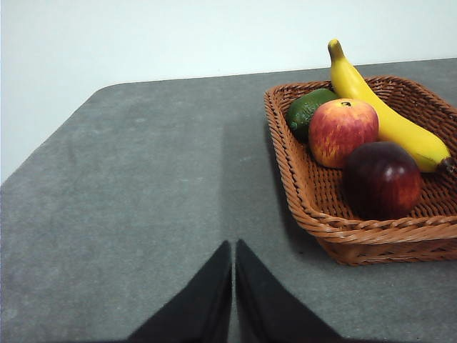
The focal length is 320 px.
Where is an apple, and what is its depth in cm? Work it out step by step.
Position in the image: (343, 124)
Endpoints: (311, 152), (369, 105)
Size in the image = √((369 - 311)² + (152 - 105)²) = 75 px
Real size ≈ 7.4 cm
Distance from the camera = focal length × real size / size in the image = 320 × 7.4 / 75 = 31.6 cm
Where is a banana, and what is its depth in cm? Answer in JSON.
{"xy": [427, 149], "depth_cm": 30.6}
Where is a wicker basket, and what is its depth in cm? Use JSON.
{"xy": [424, 236], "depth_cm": 20.2}
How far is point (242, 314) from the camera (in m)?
0.11
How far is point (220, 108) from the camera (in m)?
0.55
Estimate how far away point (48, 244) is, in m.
0.30
